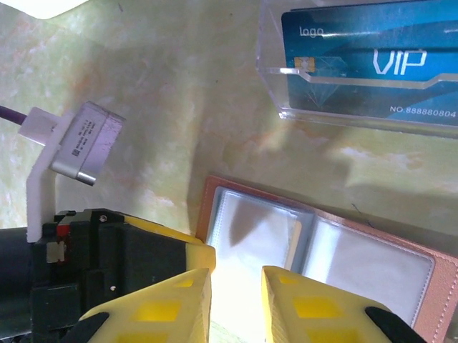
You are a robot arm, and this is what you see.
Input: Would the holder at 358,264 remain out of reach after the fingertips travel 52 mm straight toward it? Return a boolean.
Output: true
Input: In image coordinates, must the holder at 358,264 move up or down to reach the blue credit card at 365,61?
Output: up
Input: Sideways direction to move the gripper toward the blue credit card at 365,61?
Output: right
